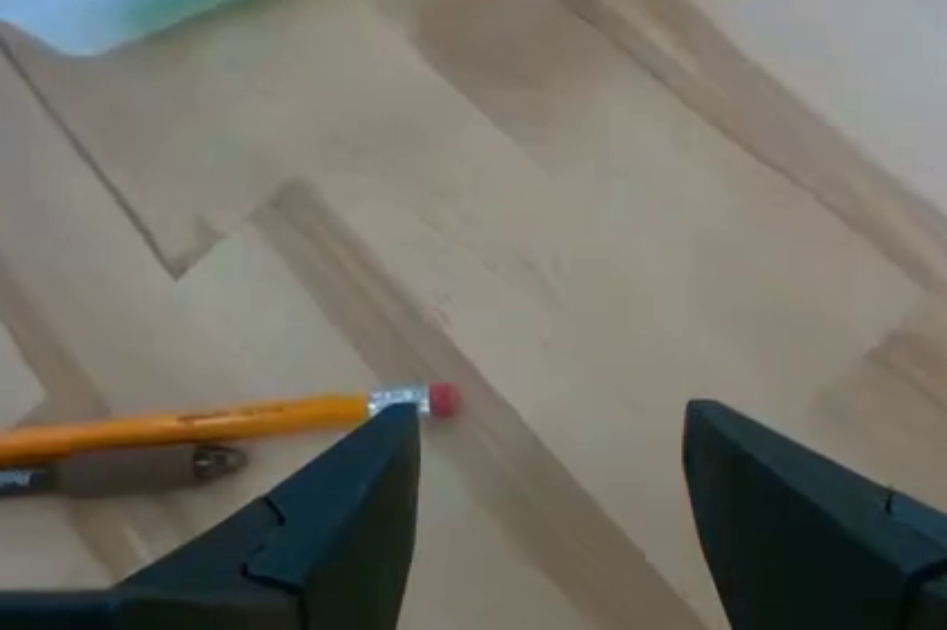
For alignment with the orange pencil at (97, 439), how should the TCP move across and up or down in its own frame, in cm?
To line the gripper up with the orange pencil at (97, 439) in its own frame, it should move 10.9 cm left and 3.4 cm down.
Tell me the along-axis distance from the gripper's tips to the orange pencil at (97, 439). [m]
Around 0.061 m forward.
